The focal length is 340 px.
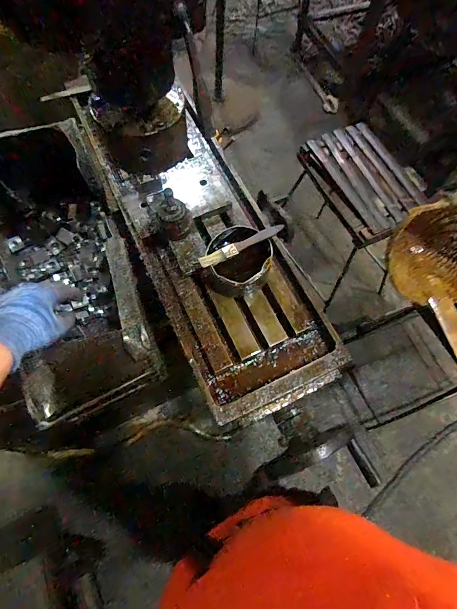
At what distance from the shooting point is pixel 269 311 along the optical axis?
58.3 cm

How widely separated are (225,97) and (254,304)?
1.891 meters

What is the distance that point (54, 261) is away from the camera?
0.675 metres

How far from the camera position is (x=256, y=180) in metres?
2.177

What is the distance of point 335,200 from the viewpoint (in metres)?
1.079

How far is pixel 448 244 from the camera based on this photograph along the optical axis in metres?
0.496

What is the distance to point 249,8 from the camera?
6.863 feet

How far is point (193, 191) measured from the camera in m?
0.643

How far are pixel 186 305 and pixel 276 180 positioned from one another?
1799 mm

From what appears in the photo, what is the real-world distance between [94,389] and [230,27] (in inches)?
94.71

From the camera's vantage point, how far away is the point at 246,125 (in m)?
2.008

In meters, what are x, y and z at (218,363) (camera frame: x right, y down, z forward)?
(-0.017, 0.096, 0.559)

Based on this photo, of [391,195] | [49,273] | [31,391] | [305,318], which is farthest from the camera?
[391,195]

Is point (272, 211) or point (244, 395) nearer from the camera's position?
point (244, 395)

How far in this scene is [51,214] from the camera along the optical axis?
0.716 metres

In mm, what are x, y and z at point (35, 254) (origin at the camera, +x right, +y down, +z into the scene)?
(-386, -100, 686)

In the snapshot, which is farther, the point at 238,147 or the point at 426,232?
the point at 238,147

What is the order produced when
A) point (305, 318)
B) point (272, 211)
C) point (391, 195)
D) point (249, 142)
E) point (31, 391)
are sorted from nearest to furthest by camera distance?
point (31, 391) → point (305, 318) → point (272, 211) → point (391, 195) → point (249, 142)

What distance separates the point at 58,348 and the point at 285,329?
367 mm

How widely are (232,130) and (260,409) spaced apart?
77.92 inches

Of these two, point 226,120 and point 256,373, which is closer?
point 256,373

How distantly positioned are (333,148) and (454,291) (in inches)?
31.37

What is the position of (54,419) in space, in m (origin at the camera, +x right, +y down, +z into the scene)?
(-0.262, 0.173, 0.513)
